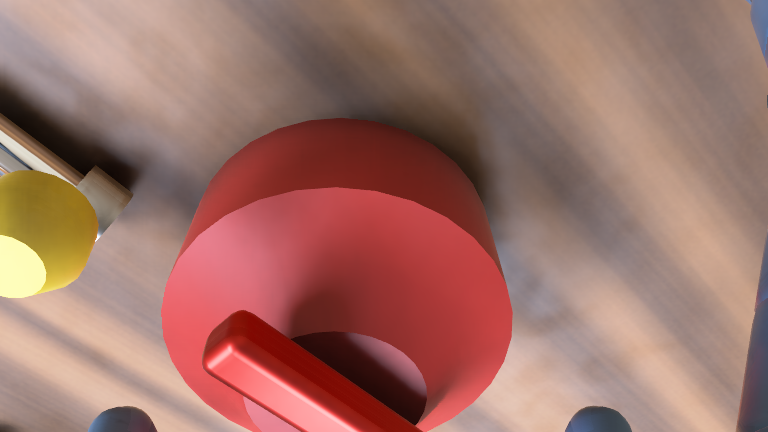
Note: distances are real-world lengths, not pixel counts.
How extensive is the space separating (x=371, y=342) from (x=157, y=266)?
110mm

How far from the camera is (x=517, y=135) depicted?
0.216 metres

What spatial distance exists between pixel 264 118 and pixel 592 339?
0.162 meters

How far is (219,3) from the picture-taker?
19.1 cm

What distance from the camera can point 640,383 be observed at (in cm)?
28.4

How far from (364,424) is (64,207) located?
86 millimetres

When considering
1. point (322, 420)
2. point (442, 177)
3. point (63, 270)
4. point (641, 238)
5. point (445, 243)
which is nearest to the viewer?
point (63, 270)

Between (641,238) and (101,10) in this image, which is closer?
(101,10)

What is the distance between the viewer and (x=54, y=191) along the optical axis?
13.3 cm

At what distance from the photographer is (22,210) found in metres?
0.126

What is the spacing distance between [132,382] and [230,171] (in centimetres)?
12.5

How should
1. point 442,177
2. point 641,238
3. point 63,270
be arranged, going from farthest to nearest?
point 641,238 > point 442,177 > point 63,270

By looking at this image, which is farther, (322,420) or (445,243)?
(445,243)

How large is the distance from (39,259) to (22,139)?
0.090 meters

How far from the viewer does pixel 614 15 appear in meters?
0.195

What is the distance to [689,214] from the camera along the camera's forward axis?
235 millimetres

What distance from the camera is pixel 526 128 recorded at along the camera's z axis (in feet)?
0.706

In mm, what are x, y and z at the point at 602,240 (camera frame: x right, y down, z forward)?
(82, 9, 241)

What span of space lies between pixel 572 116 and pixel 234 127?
0.112m

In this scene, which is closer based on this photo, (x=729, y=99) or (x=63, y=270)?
(x=63, y=270)

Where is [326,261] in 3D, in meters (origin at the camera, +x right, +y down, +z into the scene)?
(-0.016, 0.012, 0.175)

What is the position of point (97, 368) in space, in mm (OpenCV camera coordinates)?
(-121, 64, 271)

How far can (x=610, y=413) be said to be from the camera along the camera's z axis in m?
0.208
